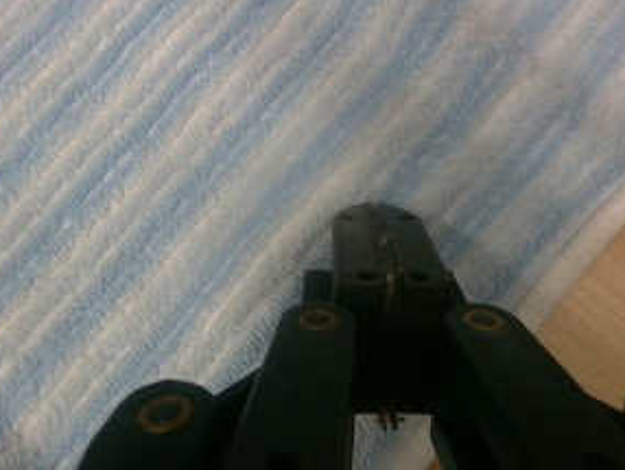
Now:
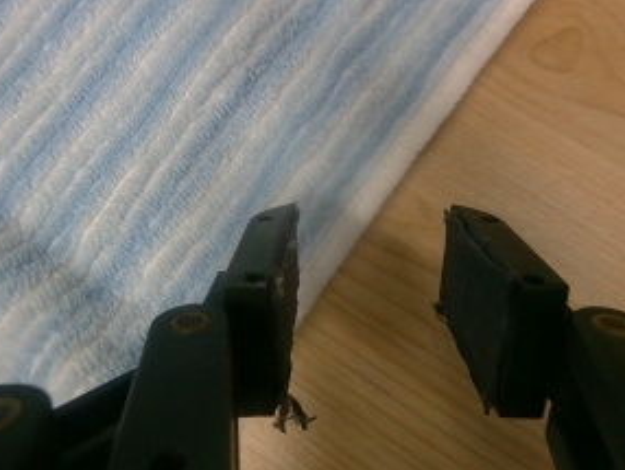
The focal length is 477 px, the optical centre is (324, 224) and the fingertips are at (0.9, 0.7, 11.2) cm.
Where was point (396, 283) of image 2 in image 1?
out of view
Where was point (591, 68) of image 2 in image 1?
out of view
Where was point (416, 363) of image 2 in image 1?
out of view
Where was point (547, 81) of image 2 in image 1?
out of view
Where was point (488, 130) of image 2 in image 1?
[580, 353]
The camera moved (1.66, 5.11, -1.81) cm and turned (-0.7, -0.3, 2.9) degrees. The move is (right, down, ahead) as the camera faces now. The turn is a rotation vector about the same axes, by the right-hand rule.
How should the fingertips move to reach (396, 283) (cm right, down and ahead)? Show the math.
Match in image 1: out of view, so can't triangulate
Estimated depth ~ 12.2 cm
Right of the camera = (x - centre x) * depth / focal length = (396 - 324) * 12.2 / 477 = 1.8 cm
Down from the camera = (y - centre y) * depth / focal length = (283 - 224) * 12.2 / 477 = 1.5 cm
Offset = (right, down, depth) - fingertips = (1.8, 1.5, 12.2) - (0.9, 0.7, 11.2) = (0.9, 0.8, 1.0) cm
Between the fingers? maybe
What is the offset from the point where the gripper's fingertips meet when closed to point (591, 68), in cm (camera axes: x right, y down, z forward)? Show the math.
Match in image 1: out of view, so can't triangulate
Estimated depth ~ 12.7 cm
Right of the camera = (x - centre x) * depth / focal length = (591 - 324) * 12.7 / 477 = 7.1 cm
Down from the camera = (y - centre y) * depth / focal length = (68 - 224) * 12.7 / 477 = -4.2 cm
Offset = (right, down, depth) - fingertips = (7.1, -4.2, 12.7) - (0.9, 0.7, 11.2) = (6.2, -4.9, 1.5) cm
Between the fingers? no
